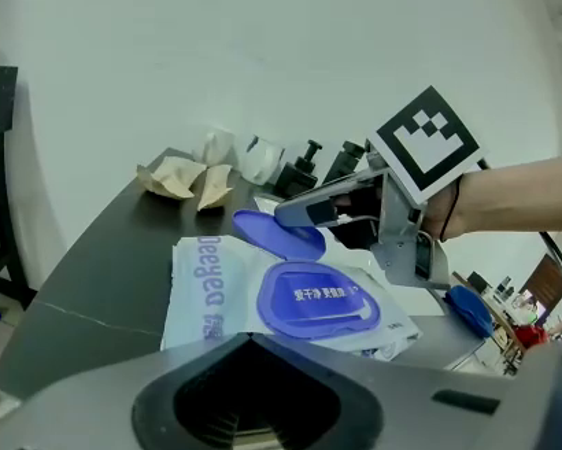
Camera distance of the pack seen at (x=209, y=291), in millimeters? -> 108
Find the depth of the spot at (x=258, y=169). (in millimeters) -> 410
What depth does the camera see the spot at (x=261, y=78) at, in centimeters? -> 37.7
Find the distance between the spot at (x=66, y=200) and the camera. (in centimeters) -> 34.5
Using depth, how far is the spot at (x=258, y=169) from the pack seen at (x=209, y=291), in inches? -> 13.3
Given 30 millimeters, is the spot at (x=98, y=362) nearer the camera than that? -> No
